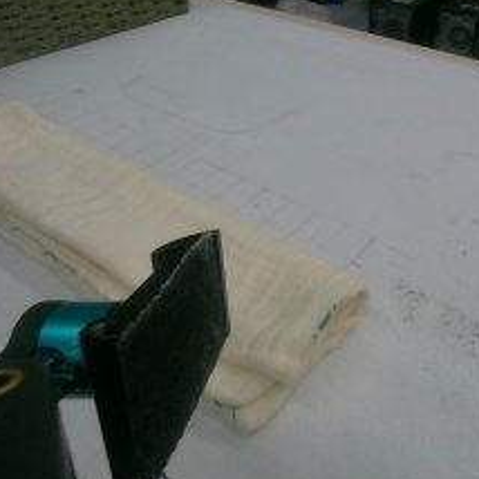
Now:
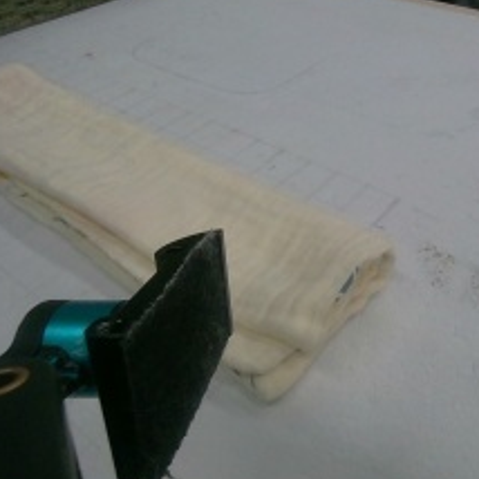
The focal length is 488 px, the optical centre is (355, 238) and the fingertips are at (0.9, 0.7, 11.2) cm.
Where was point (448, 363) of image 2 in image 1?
[418, 396]
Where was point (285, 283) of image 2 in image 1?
[267, 319]
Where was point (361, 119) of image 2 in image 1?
[341, 160]
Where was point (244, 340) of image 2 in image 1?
[226, 373]
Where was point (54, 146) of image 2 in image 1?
[47, 182]
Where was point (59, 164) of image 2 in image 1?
[52, 200]
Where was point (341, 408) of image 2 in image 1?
[317, 439]
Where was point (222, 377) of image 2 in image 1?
[205, 407]
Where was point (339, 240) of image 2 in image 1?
[318, 278]
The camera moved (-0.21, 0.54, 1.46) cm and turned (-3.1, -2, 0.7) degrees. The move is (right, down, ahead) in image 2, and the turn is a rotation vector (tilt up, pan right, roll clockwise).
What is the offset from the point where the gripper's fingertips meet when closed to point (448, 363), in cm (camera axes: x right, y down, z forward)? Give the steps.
Same point in image 1: (418, 396)
Lens distortion: small
With the camera's turn undone = (418, 396) rotated by (3.1, 2, -0.7) degrees = (436, 367)
Disparity in x = 436 - 448 = -12 px
Pixels from centre = 436 - 355 = 81 px
Depth = (focal length · move right - pixels from centre · move ahead) / disparity = (488 · (-0.21) - 81 · 1.46) / (-12) = (-102.48 - 118.26) / (-12) = -220.74 / (-12) = 18.4 cm
Right of the camera = (x - centre x) · depth / focal length = (448 - 355) · 18.4 / 488 = 3.5 cm
Down from the camera = (y - centre y) · depth / focal length = (363 - 238) · 18.4 / 488 = 4.7 cm
Offset = (right, down, depth) - fingertips = (3.5, 4.7, 18.4) - (0.9, 0.7, 11.2) = (2.6, 4.0, 7.2) cm
Between the fingers? no
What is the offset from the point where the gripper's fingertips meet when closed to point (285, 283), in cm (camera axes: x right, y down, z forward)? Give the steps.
Same point in image 1: (267, 319)
Lens distortion: small
With the camera's turn undone = (267, 319) rotated by (3.1, 2, -0.7) degrees = (286, 293)
Disparity in y = 293 - 283 = 10 px
Pixels from centre = 293 - 238 = 55 px
Depth = (focal length · move down - pixels from centre · move ahead) / disparity = (488 · 0.54 - 55 · 1.46) / 10 = (263.52 - 80.3) / 10 = 183.22 / 10 = 18.3 cm
Right of the camera = (x - centre x) · depth / focal length = (285 - 355) · 18.3 / 488 = -2.6 cm
Down from the camera = (y - centre y) · depth / focal length = (283 - 238) · 18.3 / 488 = 1.7 cm
Offset = (right, down, depth) - fingertips = (-2.6, 1.7, 18.3) - (0.9, 0.7, 11.2) = (-3.5, 1.0, 7.1) cm
Between the fingers? no
